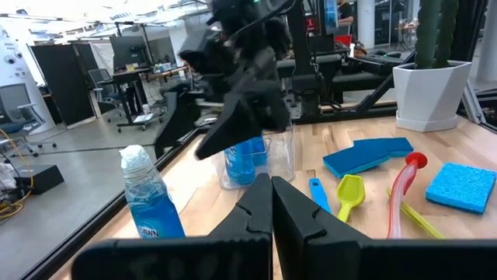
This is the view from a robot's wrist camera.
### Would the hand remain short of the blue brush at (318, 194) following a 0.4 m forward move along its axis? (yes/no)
No

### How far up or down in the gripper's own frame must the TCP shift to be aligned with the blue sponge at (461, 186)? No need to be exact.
Down by 5 in

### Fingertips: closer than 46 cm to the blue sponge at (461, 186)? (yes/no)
Yes

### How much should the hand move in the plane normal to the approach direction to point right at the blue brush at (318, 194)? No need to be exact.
Right by 4 in, down by 6 in

